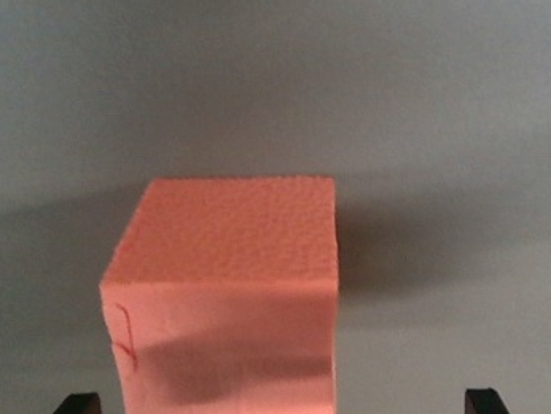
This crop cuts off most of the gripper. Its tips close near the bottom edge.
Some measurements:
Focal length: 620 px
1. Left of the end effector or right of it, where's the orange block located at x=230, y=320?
left
